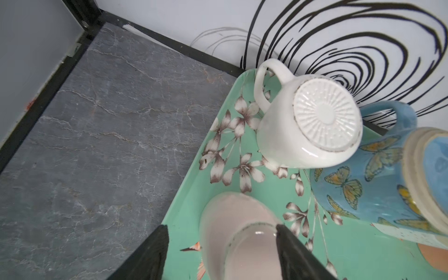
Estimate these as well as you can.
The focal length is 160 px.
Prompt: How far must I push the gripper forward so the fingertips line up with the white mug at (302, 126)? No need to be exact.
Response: 7 cm

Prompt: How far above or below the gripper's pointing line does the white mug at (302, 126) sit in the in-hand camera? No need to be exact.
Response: 3 cm up

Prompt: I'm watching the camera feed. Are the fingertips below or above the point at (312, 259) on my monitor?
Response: Above

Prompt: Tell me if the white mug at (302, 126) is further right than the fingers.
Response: Yes

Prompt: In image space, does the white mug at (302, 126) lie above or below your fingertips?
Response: Above

